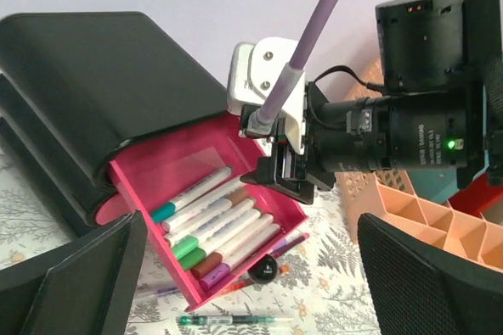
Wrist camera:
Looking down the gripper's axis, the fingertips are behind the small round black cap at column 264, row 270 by 71 mm.
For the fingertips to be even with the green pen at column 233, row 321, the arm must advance 57 mm.
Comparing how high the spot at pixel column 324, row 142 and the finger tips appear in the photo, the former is higher.
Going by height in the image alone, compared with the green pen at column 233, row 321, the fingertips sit higher.
